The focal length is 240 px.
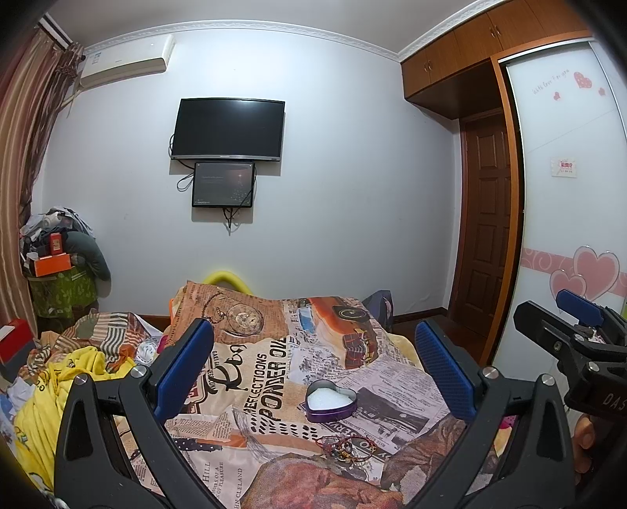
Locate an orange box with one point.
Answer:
[53,264]

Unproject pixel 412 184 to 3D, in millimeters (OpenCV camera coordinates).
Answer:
(825, -572, 1861)

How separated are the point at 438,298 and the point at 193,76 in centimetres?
290.2

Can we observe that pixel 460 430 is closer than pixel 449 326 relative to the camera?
Yes

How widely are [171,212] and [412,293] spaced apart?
205.4 cm

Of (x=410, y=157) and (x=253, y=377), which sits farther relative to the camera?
(x=410, y=157)

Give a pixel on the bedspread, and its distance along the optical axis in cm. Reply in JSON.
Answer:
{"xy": [274, 364], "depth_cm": 51.5}

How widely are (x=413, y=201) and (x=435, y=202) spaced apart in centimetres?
27.6

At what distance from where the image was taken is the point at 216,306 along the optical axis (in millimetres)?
758

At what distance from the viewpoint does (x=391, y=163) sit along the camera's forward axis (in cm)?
177.4

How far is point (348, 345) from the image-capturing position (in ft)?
2.31

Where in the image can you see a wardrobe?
[568,196]

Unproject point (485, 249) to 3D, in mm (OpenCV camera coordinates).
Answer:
(1486, -27, 1712)

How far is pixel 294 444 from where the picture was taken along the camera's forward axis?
10.83 inches

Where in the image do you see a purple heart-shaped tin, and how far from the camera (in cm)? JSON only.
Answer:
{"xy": [330, 400], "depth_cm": 39.8}

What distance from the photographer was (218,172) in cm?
135.5

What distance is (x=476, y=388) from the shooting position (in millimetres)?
59

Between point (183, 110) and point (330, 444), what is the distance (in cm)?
177.4

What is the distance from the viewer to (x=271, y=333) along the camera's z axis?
29.27 inches

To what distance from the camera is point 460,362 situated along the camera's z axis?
7.3cm

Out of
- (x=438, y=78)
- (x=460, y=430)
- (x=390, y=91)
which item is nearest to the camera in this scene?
(x=460, y=430)
